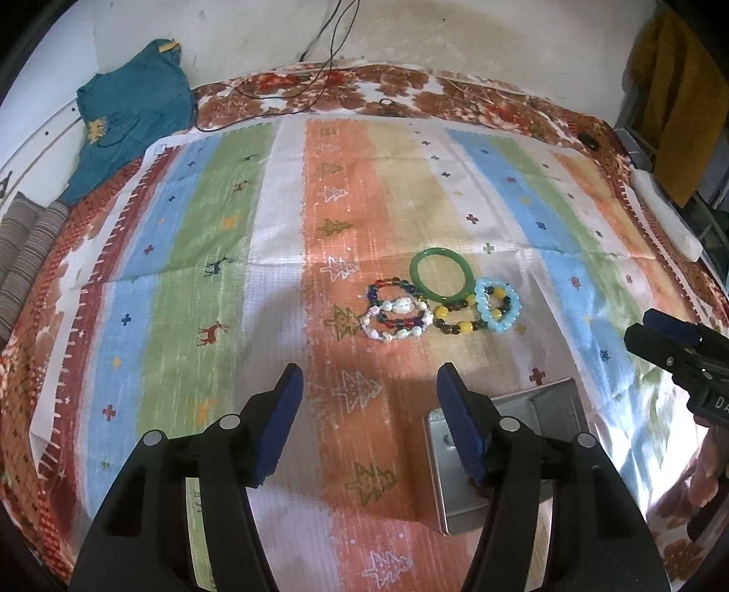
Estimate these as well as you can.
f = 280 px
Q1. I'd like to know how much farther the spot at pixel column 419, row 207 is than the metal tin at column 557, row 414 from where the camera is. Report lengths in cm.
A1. 17.7 cm behind.

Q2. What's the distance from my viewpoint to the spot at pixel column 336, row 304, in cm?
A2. Maybe 28.2 cm.

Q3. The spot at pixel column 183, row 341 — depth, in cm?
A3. Maybe 23.9 cm.

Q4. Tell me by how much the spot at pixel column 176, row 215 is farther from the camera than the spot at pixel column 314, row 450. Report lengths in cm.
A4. I'd say 13.6 cm.

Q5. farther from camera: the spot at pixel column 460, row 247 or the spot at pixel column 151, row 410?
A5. The more distant is the spot at pixel column 460, row 247.

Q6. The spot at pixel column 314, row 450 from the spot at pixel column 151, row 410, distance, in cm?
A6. Approximately 16.7 cm.

